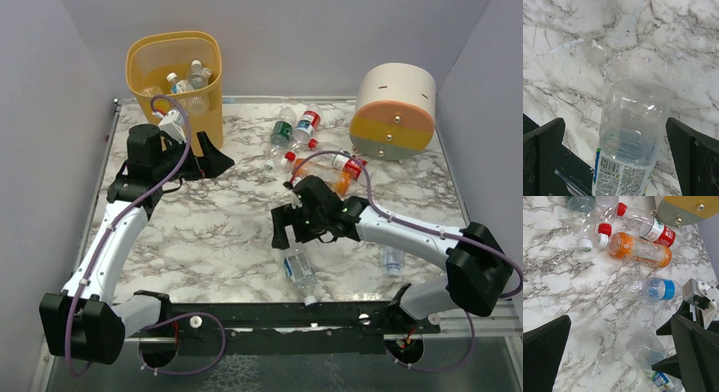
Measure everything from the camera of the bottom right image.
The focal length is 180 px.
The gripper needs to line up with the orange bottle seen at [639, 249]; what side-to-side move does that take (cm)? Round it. 4 centimetres to the right
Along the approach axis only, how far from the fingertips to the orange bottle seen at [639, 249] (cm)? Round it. About 29 centimetres
